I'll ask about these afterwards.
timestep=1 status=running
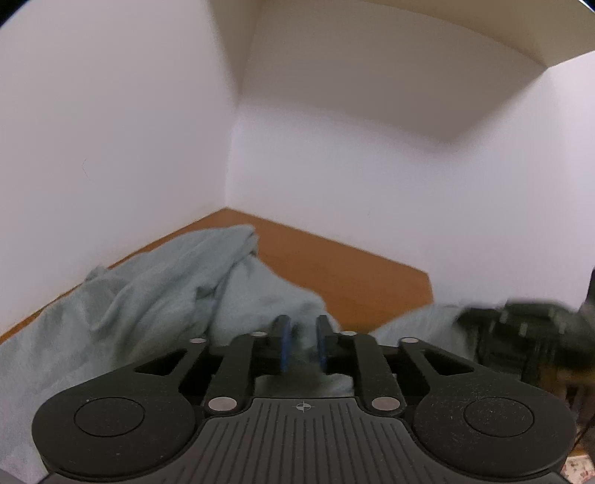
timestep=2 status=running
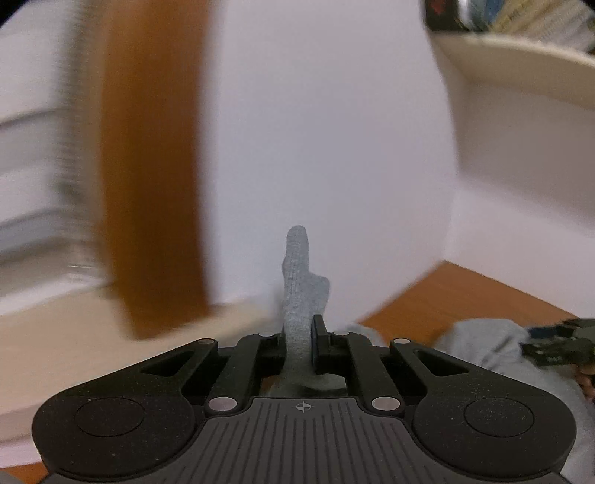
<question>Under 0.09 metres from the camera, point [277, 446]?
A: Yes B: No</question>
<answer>A</answer>
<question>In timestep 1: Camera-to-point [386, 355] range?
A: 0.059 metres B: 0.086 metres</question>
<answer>B</answer>
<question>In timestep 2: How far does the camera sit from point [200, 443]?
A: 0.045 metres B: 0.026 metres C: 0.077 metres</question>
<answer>A</answer>
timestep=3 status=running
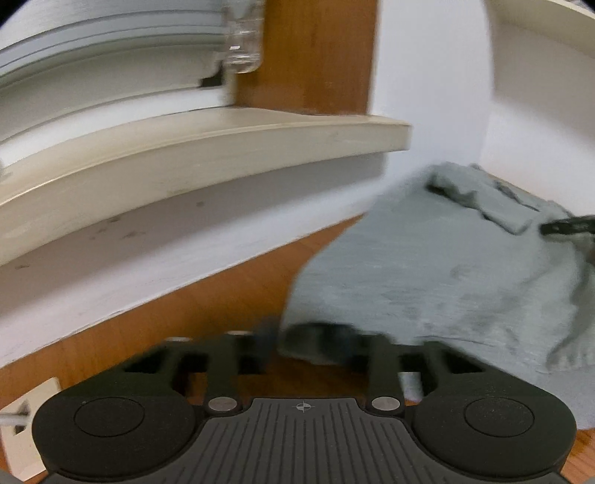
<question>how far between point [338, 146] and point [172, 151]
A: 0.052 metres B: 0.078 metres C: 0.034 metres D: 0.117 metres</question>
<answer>D</answer>
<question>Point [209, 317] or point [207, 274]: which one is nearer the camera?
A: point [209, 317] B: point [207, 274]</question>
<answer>A</answer>
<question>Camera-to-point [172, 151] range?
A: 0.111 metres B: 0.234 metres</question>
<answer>A</answer>
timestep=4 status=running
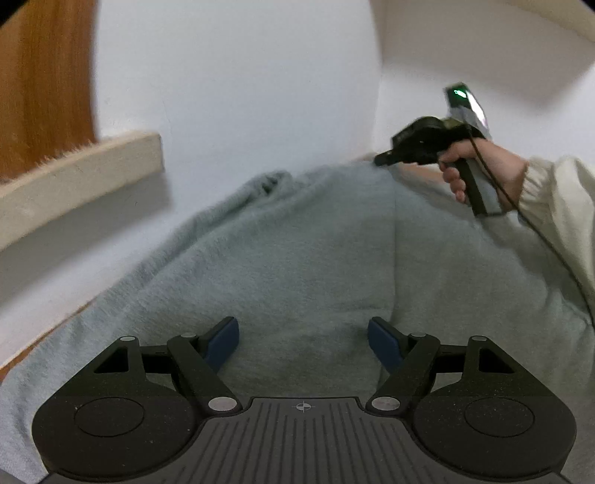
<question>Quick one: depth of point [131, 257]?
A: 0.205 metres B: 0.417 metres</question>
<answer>A</answer>
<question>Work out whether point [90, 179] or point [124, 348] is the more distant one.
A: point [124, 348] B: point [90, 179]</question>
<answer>B</answer>
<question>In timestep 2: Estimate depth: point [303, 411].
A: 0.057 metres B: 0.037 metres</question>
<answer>A</answer>
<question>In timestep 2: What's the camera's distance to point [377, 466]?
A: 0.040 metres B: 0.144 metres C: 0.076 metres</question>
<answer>A</answer>
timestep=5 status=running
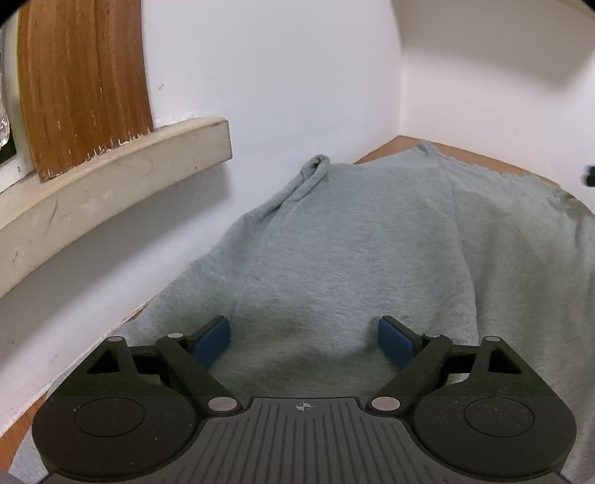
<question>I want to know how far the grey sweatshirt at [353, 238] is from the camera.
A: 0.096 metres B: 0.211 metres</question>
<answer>B</answer>
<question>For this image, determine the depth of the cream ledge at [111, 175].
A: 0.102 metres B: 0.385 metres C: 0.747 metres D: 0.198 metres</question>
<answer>A</answer>
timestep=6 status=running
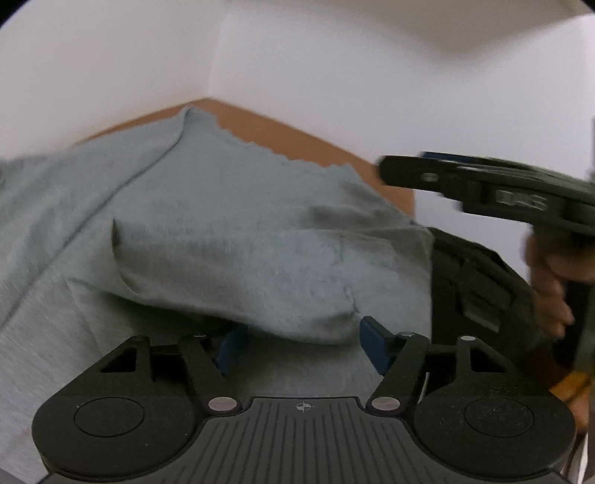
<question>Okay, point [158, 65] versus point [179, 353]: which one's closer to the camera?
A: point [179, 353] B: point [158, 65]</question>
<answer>A</answer>
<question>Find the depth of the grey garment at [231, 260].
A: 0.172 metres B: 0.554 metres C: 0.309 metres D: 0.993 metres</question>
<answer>A</answer>
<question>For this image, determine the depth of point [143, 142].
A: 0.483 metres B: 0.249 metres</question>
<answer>B</answer>
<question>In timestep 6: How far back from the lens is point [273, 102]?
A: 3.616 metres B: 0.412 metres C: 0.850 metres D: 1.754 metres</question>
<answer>B</answer>
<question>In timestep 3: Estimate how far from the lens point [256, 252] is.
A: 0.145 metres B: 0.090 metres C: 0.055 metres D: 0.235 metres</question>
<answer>D</answer>
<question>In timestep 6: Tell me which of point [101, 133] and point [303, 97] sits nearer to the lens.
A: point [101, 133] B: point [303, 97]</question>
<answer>A</answer>
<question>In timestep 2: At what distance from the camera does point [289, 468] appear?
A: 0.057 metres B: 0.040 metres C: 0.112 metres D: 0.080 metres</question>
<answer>B</answer>
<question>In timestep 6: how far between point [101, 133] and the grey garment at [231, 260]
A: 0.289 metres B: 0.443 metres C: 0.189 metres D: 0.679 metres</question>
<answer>A</answer>
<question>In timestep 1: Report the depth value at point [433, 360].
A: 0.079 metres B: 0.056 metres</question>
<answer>A</answer>
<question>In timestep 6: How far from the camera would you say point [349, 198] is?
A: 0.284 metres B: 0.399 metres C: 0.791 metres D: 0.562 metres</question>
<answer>A</answer>
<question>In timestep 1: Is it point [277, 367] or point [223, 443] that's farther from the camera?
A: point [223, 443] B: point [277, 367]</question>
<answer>B</answer>
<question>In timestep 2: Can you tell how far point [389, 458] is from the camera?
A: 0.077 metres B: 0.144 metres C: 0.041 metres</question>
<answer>C</answer>
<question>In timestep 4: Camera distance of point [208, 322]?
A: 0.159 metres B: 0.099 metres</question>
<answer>A</answer>
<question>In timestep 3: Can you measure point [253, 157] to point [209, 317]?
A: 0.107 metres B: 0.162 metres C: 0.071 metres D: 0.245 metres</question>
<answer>A</answer>
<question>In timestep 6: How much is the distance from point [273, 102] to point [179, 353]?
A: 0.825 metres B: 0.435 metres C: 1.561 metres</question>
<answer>B</answer>
